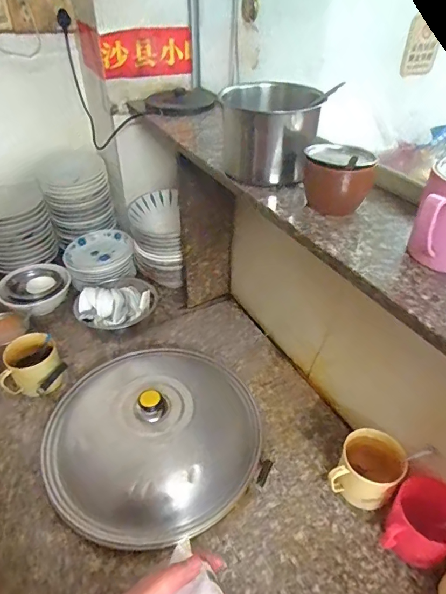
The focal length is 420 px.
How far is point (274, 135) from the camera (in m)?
0.57
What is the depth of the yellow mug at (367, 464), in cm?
69.8
